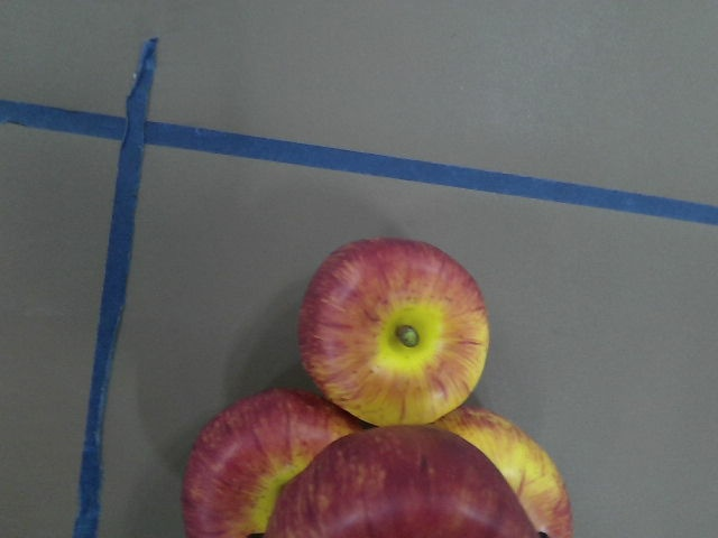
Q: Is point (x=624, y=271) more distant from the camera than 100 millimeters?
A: yes
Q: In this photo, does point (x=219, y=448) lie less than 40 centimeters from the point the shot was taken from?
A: yes
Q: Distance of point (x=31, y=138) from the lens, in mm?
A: 212
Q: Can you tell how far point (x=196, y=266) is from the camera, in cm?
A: 22.0
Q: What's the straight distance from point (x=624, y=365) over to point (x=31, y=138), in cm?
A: 28.1
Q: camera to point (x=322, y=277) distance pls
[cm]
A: 17.5
